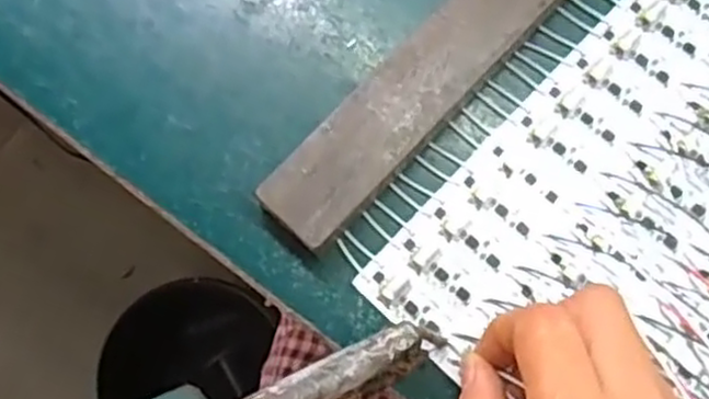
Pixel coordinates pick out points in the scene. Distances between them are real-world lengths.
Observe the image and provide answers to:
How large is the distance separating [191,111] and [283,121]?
4.0 centimetres

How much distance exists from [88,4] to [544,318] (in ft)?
0.776

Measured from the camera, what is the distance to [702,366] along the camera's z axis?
299mm

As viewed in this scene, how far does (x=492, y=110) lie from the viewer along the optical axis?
0.328 m

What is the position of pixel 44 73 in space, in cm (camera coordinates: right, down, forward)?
(-13.3, -5.4, 34.0)

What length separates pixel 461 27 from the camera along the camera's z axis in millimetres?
320

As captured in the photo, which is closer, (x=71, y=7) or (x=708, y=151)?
(x=708, y=151)

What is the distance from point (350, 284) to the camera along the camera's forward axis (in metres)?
0.315

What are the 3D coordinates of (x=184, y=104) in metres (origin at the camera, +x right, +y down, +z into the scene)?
(-0.072, -0.040, 0.336)

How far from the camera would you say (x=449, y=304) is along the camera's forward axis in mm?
311

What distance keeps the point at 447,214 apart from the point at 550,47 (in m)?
0.086

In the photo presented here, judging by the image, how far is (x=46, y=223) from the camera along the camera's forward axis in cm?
108.7

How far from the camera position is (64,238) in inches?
42.58

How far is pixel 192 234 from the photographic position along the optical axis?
0.325m

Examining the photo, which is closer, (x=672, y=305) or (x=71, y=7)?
(x=672, y=305)

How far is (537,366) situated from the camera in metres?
0.244

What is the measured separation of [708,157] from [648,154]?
0.024 metres

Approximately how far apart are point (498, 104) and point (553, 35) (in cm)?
4.0

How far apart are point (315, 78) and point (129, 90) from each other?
79 millimetres

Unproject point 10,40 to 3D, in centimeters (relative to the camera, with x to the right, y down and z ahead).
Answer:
(-14.9, -6.9, 34.5)
